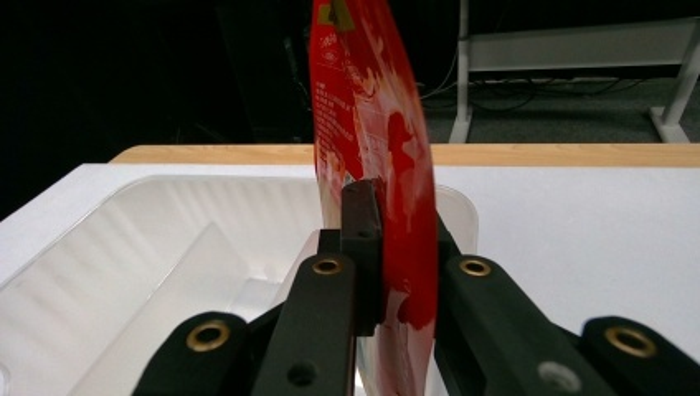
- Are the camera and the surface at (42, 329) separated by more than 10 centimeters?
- Yes.
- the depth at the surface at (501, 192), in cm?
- Approximately 29.9 centimeters.
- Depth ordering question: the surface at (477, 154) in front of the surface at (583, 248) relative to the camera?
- No.
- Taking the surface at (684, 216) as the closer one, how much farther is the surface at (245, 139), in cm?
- Approximately 122.3 centimeters.
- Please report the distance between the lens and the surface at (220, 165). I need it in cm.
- Approximately 42.3 centimeters.
